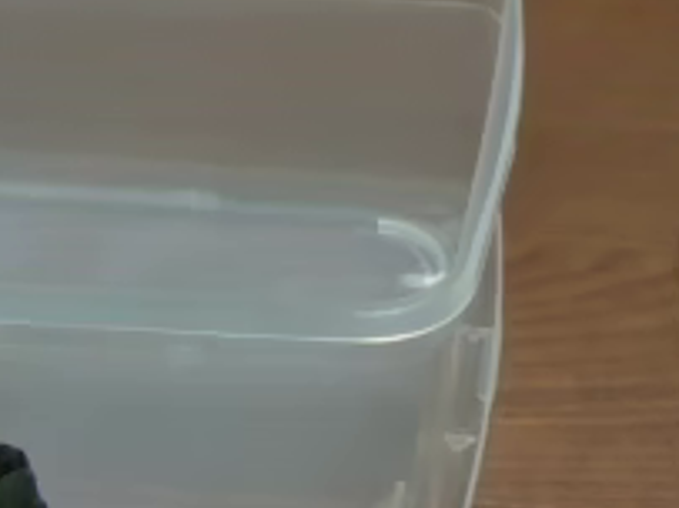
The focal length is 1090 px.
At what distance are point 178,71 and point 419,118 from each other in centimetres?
8.7

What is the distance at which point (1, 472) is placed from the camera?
99 mm

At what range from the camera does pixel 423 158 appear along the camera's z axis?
401mm

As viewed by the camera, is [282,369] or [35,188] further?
[35,188]

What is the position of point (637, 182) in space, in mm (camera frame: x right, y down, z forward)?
(120, -28, 426)

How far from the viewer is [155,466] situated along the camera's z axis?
0.968 feet

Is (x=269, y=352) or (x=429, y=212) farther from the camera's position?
(x=429, y=212)

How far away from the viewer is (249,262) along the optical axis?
0.401 metres

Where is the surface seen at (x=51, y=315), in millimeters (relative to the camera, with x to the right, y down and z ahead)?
(-56, 11, 237)

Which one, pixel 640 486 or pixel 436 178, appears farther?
pixel 436 178

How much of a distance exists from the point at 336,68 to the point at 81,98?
0.323 ft

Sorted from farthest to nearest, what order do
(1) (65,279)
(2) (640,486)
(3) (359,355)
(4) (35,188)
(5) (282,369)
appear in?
(4) (35,188) > (1) (65,279) > (2) (640,486) > (5) (282,369) > (3) (359,355)

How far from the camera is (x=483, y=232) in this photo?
0.787 feet

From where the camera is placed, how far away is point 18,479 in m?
0.102

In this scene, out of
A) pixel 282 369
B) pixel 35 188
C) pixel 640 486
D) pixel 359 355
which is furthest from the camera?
pixel 35 188

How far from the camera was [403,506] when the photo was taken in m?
0.297

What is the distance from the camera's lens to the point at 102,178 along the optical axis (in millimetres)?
440

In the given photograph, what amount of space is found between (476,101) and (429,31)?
31 mm

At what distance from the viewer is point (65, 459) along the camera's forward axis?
29.8cm

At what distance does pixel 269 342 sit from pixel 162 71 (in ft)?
0.670

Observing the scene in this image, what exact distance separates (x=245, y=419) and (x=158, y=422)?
0.021 meters

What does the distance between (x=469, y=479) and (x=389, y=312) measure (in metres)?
0.105

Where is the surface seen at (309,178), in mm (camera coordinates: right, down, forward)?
(-10, -29, 420)
